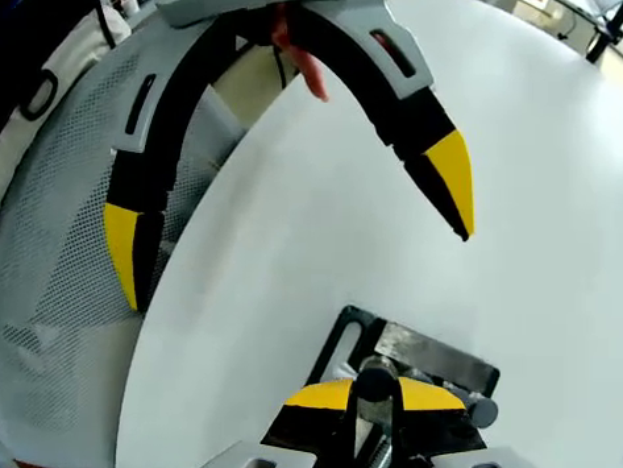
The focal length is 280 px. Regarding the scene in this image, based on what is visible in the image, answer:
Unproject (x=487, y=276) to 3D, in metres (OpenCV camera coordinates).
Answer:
(0.146, 0.035, 0.198)

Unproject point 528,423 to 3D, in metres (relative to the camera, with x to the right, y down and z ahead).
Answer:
(0.182, 0.170, 0.147)

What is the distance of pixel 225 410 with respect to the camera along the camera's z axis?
19.0cm

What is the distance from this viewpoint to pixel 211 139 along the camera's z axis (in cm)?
25.8

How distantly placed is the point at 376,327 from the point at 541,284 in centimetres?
16.4

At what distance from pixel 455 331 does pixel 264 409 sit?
0.164 meters

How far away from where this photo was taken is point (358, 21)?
0.301 ft

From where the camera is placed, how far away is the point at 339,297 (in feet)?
0.688

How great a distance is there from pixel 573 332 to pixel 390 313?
19.1 cm

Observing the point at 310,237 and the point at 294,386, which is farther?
the point at 310,237

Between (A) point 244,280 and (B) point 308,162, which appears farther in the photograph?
(B) point 308,162

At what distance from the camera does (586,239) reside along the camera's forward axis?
0.627 feet

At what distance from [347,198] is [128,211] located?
0.175m

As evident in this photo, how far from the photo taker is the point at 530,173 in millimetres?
224

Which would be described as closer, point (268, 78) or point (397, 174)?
point (397, 174)

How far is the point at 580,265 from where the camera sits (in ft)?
0.603

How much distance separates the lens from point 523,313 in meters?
0.182

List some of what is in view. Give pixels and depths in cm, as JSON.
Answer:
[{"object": "vise", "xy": [440, 355], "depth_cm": 14.7}, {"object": "dark rubber stopper", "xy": [376, 377], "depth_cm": 11.0}, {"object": "stoppered vial", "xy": [481, 410], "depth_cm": 11.4}]
